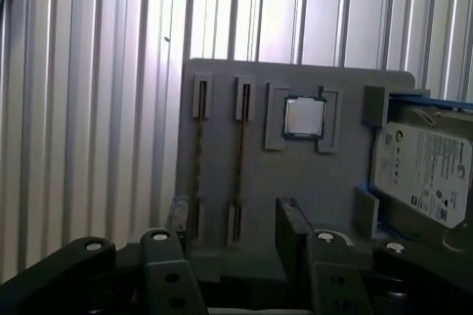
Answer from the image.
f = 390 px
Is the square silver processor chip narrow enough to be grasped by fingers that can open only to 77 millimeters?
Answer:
yes
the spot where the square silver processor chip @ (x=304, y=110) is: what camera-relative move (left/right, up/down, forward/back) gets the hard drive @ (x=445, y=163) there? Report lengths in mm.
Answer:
left by 71; up by 33; forward by 83
